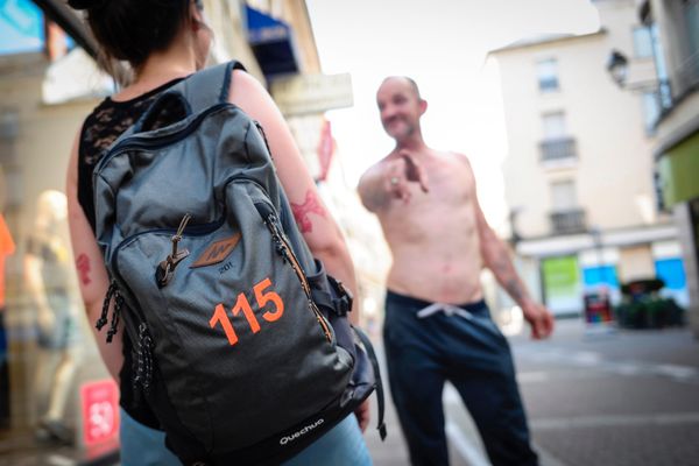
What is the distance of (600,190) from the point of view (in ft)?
42.1

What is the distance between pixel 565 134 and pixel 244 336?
5.77 meters

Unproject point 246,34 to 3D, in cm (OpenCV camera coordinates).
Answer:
(-102, -196, 605)

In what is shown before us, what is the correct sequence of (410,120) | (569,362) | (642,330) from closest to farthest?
(410,120), (569,362), (642,330)

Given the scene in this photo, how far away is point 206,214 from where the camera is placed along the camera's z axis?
37.2 inches

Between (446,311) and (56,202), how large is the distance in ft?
11.7

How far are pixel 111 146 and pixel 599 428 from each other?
4783 mm

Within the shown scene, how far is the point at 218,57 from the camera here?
436 centimetres

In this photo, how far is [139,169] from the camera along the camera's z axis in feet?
3.28

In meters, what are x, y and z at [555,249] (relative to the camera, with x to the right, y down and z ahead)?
(7.74, 0.64, 23.08)

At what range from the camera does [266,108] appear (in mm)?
1107

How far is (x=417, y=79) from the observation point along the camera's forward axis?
1239 millimetres

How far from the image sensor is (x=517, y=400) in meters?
1.98

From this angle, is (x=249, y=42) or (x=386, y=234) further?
(x=249, y=42)

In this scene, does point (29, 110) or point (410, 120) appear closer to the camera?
point (410, 120)

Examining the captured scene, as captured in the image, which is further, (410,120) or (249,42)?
(249,42)

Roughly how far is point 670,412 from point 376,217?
169 inches

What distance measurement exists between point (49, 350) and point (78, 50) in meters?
2.23

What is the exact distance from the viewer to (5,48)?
12.3 ft

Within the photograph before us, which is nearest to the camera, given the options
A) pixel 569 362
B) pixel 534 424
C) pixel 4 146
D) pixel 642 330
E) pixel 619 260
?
pixel 4 146

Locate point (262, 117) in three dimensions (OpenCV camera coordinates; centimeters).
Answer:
(-16, -21, 110)

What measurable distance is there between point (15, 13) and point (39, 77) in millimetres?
1042

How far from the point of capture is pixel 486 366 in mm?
1980
